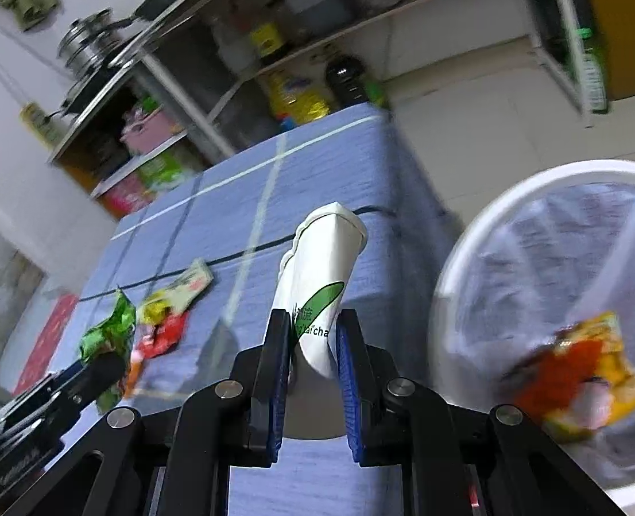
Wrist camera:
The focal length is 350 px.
1. In terms of depth, which comes first from the camera: the spot at pixel (263, 285) or the spot at pixel (470, 427)?
Should be the spot at pixel (470, 427).
2. Hey, which is nearer the camera, the white-rimmed trash bin at (460, 249) or the flattened white paper cup at (320, 283)?
the flattened white paper cup
3. How much distance separates the camera from the spot at pixel (204, 86)? Round it.
0.96 m from the camera.
4. Please compare the spot at pixel (397, 53) and the spot at pixel (74, 301) and say which is nearer to the camera.
The spot at pixel (397, 53) is closer.
